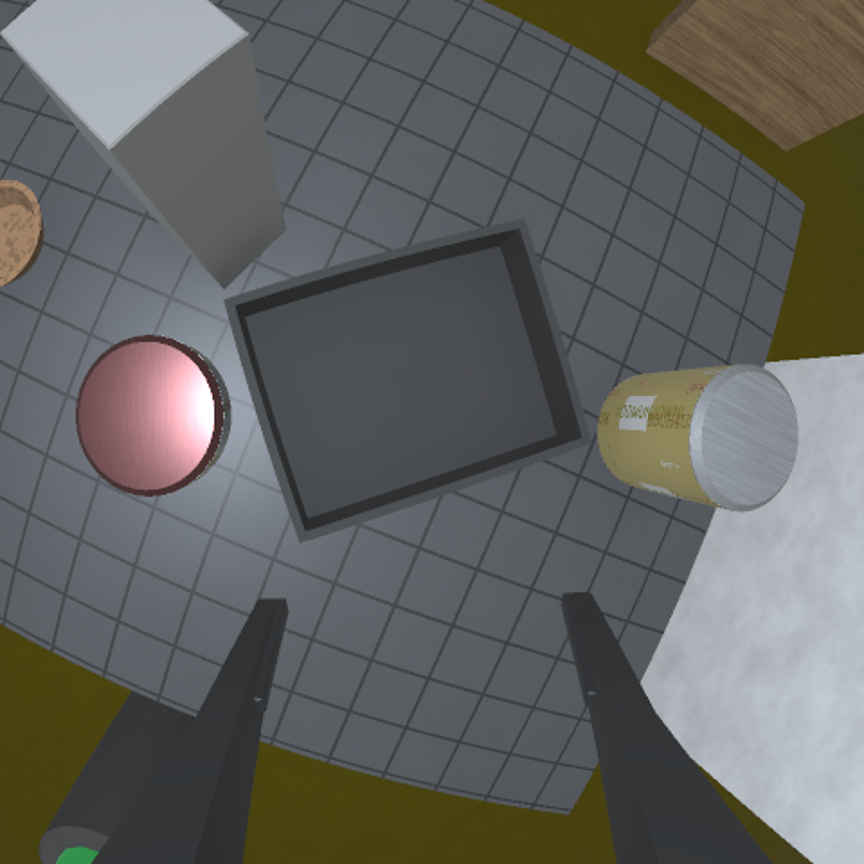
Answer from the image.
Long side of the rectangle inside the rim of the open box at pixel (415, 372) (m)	0.155 m
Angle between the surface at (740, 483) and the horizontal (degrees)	0°
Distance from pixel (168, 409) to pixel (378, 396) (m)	0.117 m
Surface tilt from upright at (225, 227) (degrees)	0°
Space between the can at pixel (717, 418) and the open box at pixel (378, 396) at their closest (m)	0.022 m
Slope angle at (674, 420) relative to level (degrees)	90°
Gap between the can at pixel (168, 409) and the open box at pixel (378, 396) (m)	0.016 m
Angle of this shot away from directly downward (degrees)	10°
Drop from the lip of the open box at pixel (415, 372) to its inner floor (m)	0.038 m
